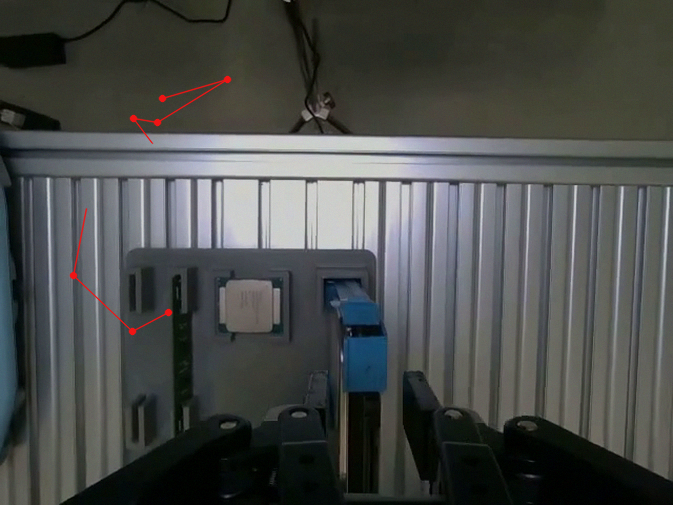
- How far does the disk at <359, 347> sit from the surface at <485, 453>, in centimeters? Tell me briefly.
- 10.5 cm or so.
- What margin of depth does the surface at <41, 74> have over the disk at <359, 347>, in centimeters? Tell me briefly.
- by 95.1 cm
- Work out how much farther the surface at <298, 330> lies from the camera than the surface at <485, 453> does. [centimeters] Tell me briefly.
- Estimated 25.7 cm.
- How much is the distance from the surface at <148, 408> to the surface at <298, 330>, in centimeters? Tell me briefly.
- approx 13.5 cm
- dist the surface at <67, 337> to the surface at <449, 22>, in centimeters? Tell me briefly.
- About 121.2 cm apart.
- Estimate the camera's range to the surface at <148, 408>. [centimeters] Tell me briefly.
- Estimated at 33.2 cm.
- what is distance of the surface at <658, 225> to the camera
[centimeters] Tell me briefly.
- 34.9 cm or so.
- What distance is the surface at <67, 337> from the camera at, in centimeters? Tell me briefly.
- 34.8 cm from the camera.
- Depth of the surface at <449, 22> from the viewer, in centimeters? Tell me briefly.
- Roughly 115.0 cm.
